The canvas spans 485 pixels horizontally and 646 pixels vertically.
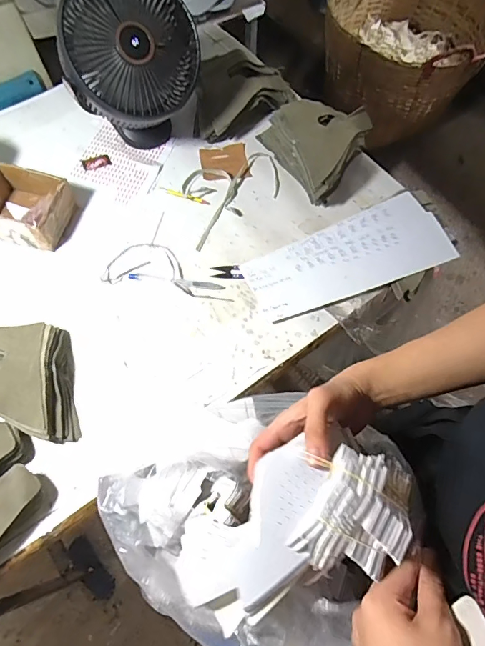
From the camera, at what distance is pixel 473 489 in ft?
1.023

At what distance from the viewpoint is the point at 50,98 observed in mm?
815

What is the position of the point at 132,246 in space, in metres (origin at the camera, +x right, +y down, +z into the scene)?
(-0.178, -0.123, 0.666)

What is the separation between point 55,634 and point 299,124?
1.396 meters

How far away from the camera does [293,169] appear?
2.290ft

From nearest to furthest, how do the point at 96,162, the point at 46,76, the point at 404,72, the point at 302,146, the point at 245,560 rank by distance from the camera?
the point at 245,560
the point at 302,146
the point at 96,162
the point at 46,76
the point at 404,72

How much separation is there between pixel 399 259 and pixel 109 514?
0.530m

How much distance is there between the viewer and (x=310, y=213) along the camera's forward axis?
692 millimetres

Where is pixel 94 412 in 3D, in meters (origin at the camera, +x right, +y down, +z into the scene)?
(-0.203, 0.122, 0.562)

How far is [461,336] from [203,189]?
1.578 feet

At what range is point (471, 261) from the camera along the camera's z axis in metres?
1.706

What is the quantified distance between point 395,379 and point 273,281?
263 mm

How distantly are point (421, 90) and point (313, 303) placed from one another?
52.54 inches

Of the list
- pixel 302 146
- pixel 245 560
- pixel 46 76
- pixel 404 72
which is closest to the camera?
pixel 245 560

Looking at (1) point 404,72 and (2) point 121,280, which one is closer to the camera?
(2) point 121,280

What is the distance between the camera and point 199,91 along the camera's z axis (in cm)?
73.8

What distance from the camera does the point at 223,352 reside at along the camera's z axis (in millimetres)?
593

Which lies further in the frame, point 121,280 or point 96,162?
point 96,162

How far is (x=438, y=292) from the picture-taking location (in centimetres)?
159.0

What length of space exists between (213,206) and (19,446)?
1.509ft

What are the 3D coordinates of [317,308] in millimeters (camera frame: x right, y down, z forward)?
(112, -22, 615)

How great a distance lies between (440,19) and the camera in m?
1.790

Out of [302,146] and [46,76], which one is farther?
[46,76]
